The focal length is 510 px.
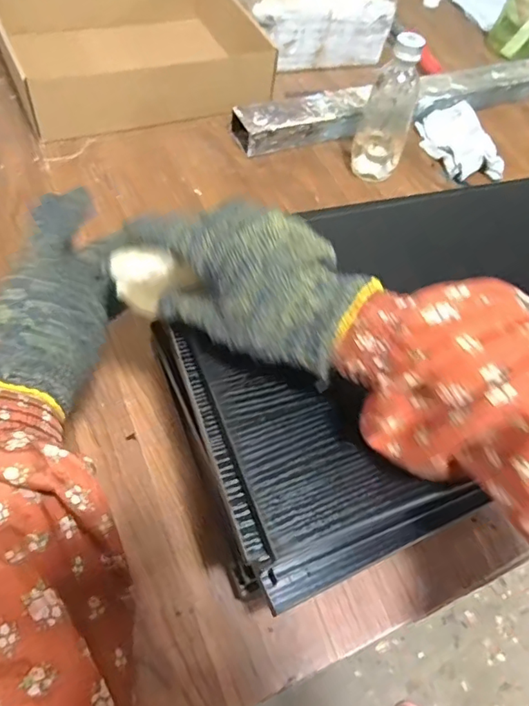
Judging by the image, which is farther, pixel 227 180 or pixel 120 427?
pixel 227 180

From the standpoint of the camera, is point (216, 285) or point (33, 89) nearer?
point (216, 285)

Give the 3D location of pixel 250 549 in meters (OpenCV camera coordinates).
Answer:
(-0.008, 0.107, 0.279)

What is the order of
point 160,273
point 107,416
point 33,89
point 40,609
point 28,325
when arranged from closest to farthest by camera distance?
point 40,609 < point 28,325 < point 160,273 < point 107,416 < point 33,89

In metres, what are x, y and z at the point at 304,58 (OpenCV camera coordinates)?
(0.062, -0.460, 0.801)

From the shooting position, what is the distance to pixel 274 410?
316 mm

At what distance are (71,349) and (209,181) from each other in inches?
15.70

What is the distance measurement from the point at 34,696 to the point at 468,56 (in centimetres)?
107.9

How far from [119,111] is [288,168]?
0.23 m

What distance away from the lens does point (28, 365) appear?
283mm

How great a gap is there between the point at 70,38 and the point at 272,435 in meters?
0.84

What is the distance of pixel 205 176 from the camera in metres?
0.65

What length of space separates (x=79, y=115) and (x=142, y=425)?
42.6cm

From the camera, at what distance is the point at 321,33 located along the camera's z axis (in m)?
0.78

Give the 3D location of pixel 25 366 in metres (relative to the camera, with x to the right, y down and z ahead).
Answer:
(-0.131, 0.008, 0.282)

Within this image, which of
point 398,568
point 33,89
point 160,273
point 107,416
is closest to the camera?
point 160,273

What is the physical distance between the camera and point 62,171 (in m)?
0.62

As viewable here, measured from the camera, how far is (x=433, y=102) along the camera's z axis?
0.76 metres

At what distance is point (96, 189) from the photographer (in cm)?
61.0

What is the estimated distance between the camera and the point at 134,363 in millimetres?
480

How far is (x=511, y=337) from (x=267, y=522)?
15.6 centimetres

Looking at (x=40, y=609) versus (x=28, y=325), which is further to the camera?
(x=28, y=325)

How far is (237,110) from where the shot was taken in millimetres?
669
